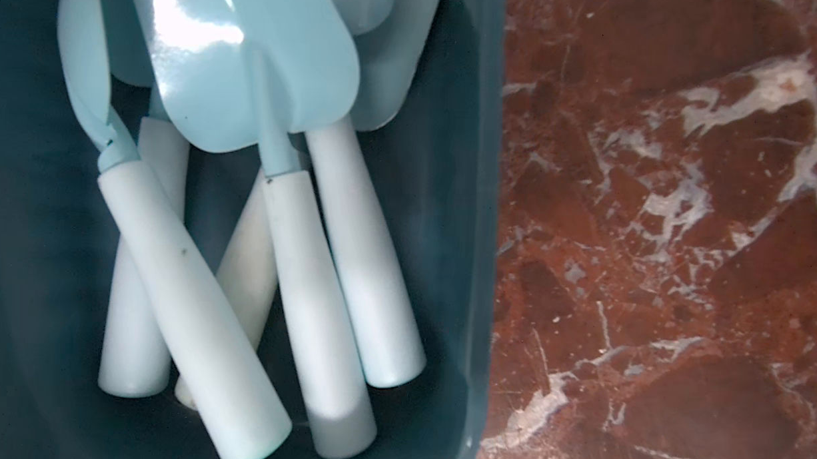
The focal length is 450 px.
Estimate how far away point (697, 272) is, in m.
0.187
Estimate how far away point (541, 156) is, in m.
0.184
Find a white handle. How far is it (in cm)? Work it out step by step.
Pixel: (392, 352)
Edges: (335, 261), (392, 245)
Apparent size = sqrt((392 - 335)^2 + (261 - 245)^2) = 59 px
Actual size: about 2.2 cm
Distance = focal length * actual size / apparent size = 450 * 2.2 / 59 = 16.8 cm
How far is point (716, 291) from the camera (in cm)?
18.8
